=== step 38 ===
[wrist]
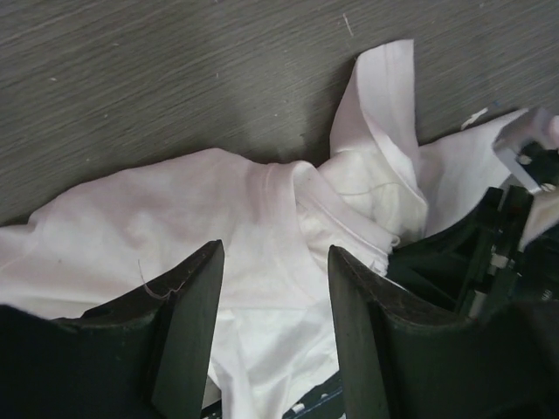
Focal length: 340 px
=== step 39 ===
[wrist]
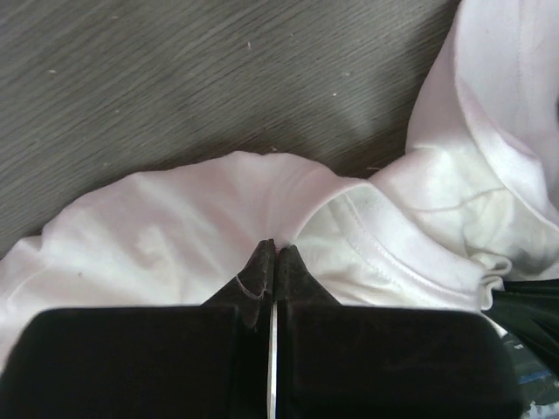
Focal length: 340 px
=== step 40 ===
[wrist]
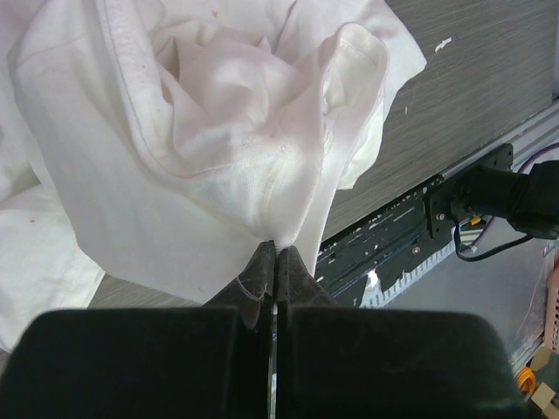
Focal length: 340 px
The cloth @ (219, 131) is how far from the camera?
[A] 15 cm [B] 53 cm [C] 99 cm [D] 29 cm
[A] 15 cm

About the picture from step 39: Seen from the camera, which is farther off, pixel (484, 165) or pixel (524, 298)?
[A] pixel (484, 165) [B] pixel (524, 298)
[B] pixel (524, 298)

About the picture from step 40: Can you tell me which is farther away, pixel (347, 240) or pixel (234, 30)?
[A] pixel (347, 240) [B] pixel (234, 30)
[A] pixel (347, 240)

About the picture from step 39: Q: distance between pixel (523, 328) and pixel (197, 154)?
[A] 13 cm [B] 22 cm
[B] 22 cm

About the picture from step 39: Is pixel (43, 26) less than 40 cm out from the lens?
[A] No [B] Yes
[B] Yes

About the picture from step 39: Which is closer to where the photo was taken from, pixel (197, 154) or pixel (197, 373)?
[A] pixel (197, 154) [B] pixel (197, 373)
[B] pixel (197, 373)

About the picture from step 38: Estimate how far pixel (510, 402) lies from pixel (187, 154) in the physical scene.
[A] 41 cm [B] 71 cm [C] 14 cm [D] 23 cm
[D] 23 cm

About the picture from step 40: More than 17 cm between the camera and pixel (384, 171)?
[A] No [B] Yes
[B] Yes

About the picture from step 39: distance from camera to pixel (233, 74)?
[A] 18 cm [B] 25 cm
[A] 18 cm

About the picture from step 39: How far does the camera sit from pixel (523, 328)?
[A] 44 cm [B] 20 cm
[B] 20 cm

